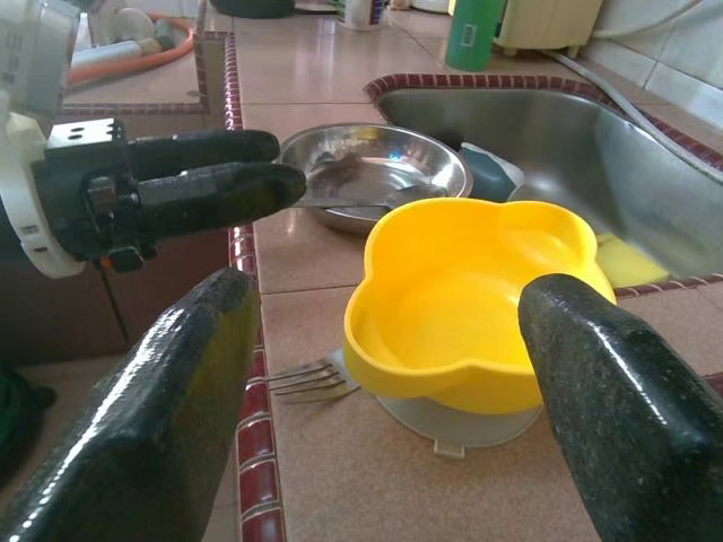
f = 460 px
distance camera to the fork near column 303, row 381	22 cm
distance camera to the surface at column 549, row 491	19 cm
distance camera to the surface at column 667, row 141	51 cm
